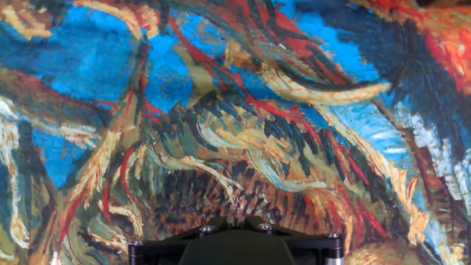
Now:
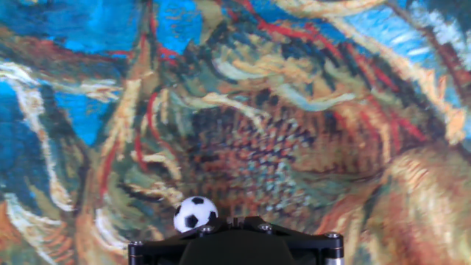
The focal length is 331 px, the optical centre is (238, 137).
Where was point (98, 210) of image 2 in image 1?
[55, 252]
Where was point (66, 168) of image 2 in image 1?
[31, 205]
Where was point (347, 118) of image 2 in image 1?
[316, 205]
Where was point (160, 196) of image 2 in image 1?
[119, 249]
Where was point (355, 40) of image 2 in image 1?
[336, 129]
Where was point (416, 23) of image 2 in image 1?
[398, 122]
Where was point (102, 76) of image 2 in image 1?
[83, 122]
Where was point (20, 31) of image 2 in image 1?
[9, 64]
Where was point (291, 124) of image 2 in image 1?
[261, 199]
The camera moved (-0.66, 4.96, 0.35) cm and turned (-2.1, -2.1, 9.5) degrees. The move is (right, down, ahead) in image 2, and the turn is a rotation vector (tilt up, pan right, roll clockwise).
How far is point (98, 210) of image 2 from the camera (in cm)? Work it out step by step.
Match in image 1: (55, 252)
Lens distortion: small
Corrected for the turn = (55, 252) rotated by (2.1, 2.1, -9.5) degrees = (92, 263)
Parallax in y = 263 − 210 = 53 px
Pixels from centre = 263 − 137 = 126 px
Depth = (focal length × move down − pixels from centre × move ahead) / parallax = (331 × 4.96 − 126 × 0.35) / 53 = (1641.76 − 44.1) / 53 = 1597.66 / 53 = 30.1 cm
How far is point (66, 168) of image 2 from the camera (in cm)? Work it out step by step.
Match in image 1: (31, 205)
Lens distortion: small
Corrected for the turn = (31, 205) rotated by (2.1, 2.1, -9.5) degrees = (62, 222)
Parallax in y = 222 − 168 = 54 px
Pixels from centre = 222 − 137 = 85 px
Depth = (focal length × move down − pixels from centre × move ahead) / parallax = (331 × 4.96 − 85 × 0.35) / 54 = (1641.76 − 29.75) / 54 = 1612.01 / 54 = 29.9 cm
